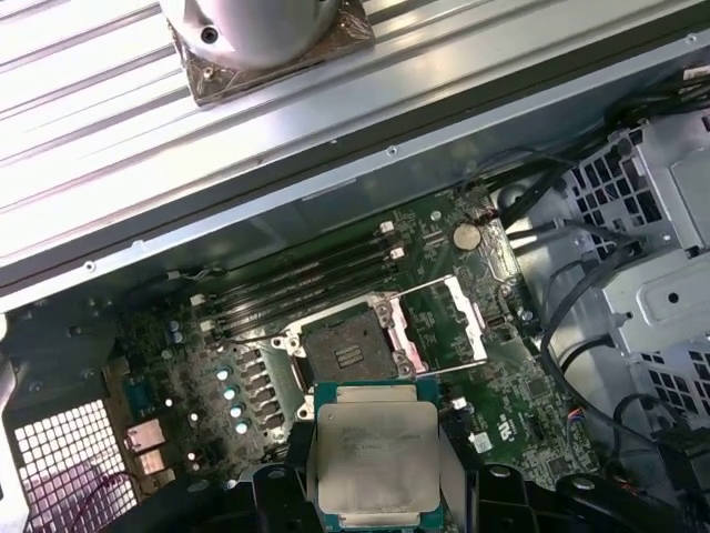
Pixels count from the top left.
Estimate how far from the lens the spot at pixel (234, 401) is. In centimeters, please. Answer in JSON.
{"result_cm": 32.7}
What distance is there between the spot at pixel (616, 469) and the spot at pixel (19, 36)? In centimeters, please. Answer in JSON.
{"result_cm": 60.3}
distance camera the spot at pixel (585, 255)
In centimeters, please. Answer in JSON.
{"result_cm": 34.2}
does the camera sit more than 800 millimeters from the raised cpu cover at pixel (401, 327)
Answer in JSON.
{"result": false}
